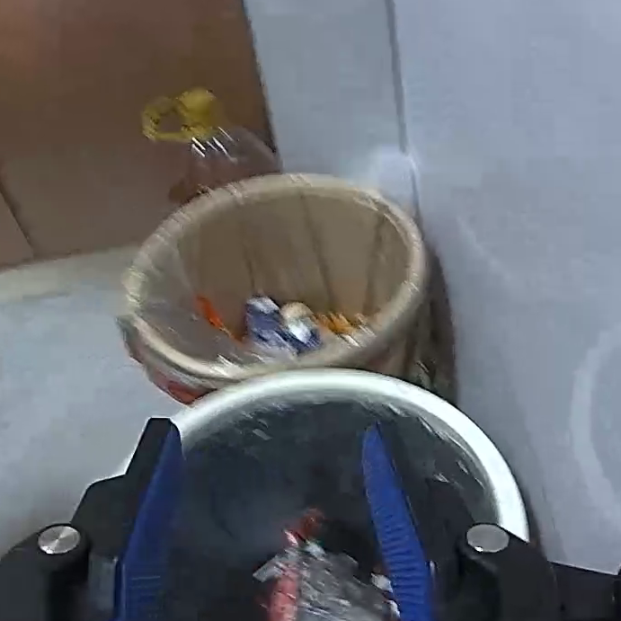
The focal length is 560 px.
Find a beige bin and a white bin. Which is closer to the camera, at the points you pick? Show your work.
Beige bin: at (399, 245), depth ≈ 52.1 cm
White bin: at (498, 479), depth ≈ 27.9 cm
Comparison: 27.9 < 52.1
Answer: white bin
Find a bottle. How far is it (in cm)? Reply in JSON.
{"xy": [219, 146], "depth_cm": 68.7}
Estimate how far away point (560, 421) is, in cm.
25.6
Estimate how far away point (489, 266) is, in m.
0.36
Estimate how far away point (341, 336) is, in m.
0.66
